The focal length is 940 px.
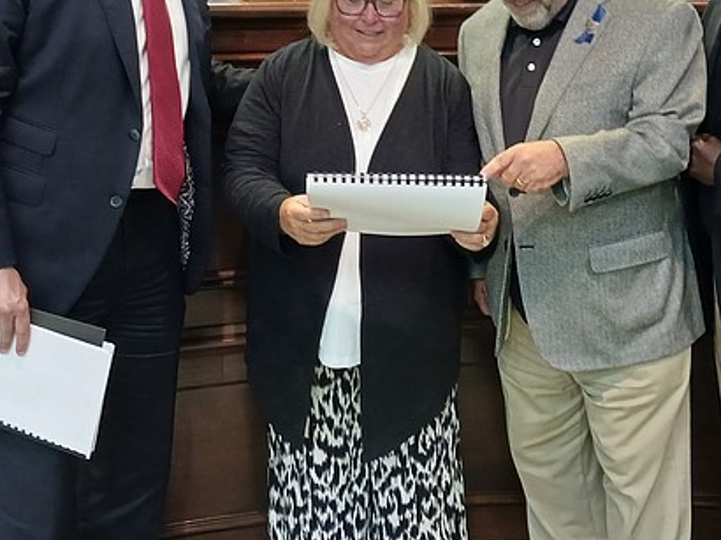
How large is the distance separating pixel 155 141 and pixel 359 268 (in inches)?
17.3

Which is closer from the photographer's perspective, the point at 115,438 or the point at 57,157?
the point at 57,157

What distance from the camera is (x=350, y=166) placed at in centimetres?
170

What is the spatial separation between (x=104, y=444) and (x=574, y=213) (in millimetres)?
997

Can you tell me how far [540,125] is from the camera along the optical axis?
62.6 inches

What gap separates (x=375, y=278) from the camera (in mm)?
1768

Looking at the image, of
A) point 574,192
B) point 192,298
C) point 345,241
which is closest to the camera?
point 574,192

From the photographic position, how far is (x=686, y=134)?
59.5 inches

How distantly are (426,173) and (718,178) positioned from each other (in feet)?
1.68

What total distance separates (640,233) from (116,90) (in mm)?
923

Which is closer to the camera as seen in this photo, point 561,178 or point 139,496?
point 561,178

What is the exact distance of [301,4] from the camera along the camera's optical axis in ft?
6.34

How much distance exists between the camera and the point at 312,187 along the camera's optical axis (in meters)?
1.41

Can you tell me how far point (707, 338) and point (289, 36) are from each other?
3.78 feet

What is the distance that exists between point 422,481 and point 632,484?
41 cm

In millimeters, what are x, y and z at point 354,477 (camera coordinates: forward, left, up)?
(1913, 10, -407)

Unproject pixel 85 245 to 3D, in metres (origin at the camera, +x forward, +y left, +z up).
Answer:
(1.57, 0.45, 0.04)

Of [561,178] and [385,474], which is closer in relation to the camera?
[561,178]

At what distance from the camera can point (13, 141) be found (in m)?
1.51

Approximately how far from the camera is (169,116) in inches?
63.4

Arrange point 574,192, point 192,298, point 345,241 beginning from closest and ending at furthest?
1. point 574,192
2. point 345,241
3. point 192,298

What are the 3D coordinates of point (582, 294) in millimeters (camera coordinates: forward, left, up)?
(1654, -393, -43)

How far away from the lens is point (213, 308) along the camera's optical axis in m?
2.12
